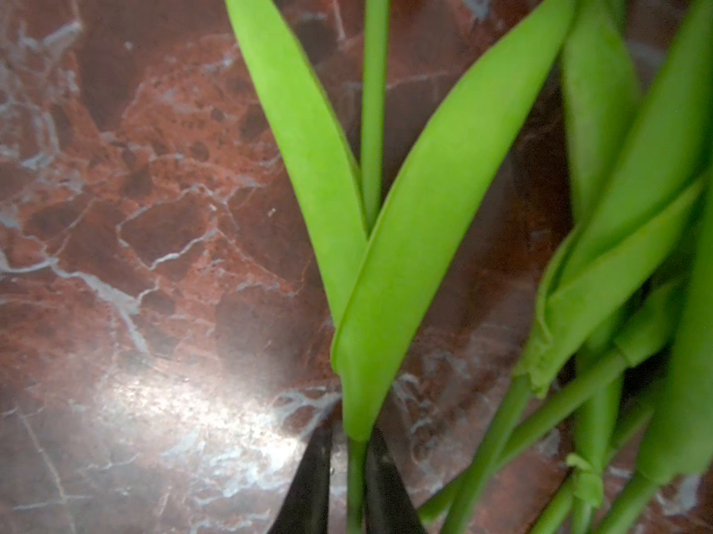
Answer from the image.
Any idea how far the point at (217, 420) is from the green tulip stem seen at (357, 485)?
~1.9 inches
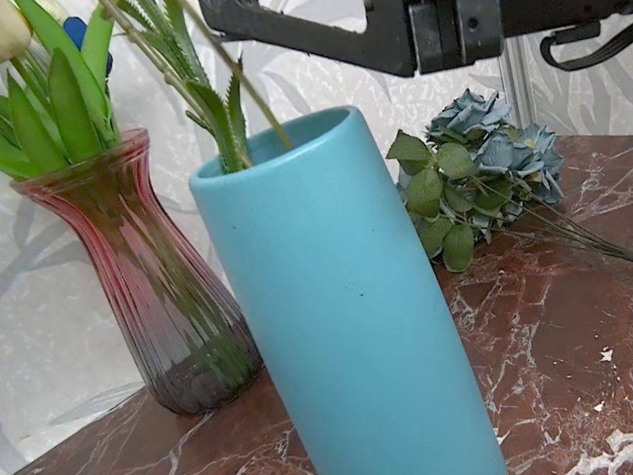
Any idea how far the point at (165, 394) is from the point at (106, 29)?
~11.0 inches
